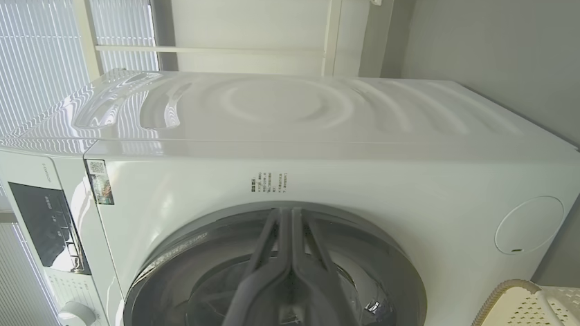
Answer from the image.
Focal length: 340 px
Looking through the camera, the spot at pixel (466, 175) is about 46 cm away.
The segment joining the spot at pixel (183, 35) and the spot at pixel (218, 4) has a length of 18 cm.
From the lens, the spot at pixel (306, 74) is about 140 cm away.
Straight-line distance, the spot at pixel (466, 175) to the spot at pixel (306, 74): 102 cm.
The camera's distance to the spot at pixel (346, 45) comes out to 138 cm.
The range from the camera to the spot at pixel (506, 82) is 70 cm.
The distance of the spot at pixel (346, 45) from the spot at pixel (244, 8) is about 41 cm.
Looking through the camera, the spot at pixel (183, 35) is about 132 cm away.
